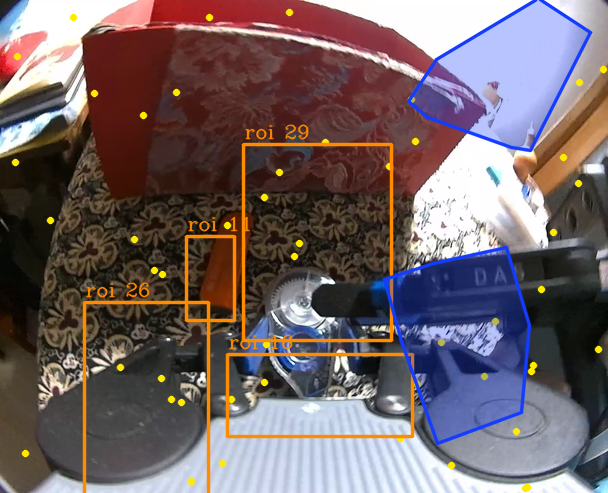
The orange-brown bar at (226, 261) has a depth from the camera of 17 cm.
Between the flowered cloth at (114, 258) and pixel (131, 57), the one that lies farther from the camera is the flowered cloth at (114, 258).
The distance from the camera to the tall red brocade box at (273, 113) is 15 cm.
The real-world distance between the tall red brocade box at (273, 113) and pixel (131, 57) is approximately 9 cm.
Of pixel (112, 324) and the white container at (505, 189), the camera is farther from the white container at (505, 189).
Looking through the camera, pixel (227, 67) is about 12 cm away.
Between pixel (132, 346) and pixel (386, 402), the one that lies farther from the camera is pixel (132, 346).
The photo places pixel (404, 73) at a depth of 14 cm.
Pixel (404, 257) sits 23 cm from the camera.
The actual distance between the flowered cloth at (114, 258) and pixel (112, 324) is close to 4 cm.
